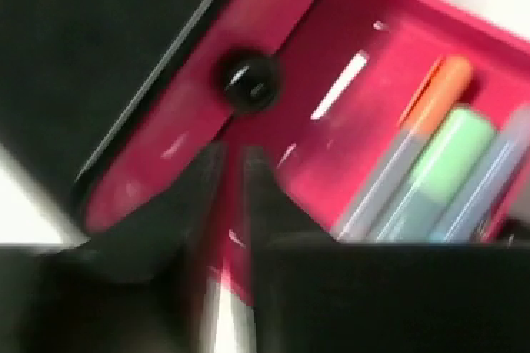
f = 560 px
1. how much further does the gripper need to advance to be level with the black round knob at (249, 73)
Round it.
Looks like 0.07 m.
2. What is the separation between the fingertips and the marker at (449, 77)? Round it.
Something like 0.16 m.
